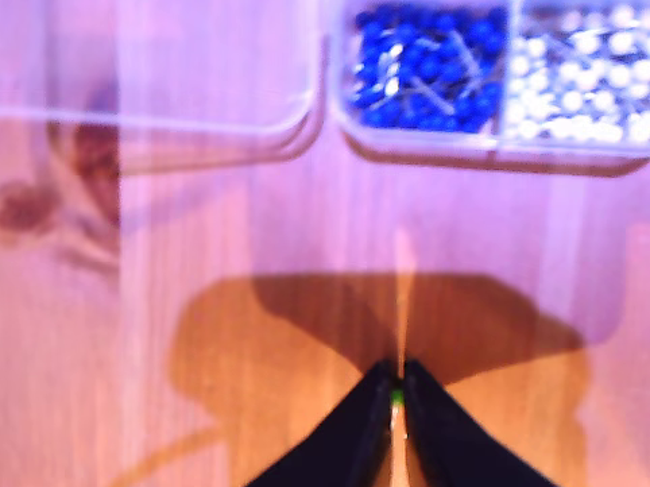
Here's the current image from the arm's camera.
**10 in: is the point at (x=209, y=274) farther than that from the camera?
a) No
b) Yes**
a) No

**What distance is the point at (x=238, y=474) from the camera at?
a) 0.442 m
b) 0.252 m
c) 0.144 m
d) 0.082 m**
c) 0.144 m

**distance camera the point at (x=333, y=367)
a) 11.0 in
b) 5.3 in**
b) 5.3 in

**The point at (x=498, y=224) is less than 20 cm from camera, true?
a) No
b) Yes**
b) Yes

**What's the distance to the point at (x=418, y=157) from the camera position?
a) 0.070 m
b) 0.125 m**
b) 0.125 m

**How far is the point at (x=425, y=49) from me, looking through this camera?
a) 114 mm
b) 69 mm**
a) 114 mm

